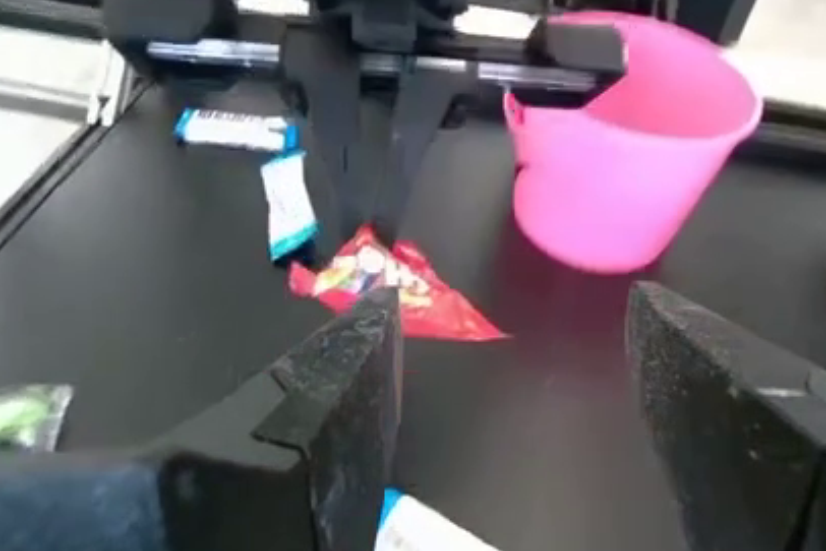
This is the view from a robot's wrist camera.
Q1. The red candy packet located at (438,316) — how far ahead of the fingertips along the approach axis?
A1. 9.8 cm along the approach axis.

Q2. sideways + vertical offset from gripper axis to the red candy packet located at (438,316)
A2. Move the gripper 1.3 cm left and 5.4 cm down.

